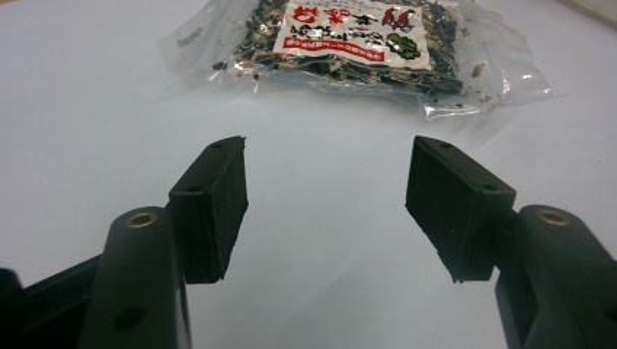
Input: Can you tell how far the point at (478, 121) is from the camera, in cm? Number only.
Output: 23.2
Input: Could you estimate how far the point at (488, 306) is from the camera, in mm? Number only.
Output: 157
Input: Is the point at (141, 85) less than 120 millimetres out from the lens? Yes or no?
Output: no
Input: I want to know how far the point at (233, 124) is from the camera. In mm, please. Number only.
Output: 213
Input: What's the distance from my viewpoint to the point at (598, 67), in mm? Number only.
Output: 284
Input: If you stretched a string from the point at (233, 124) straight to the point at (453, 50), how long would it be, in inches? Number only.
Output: 7.5
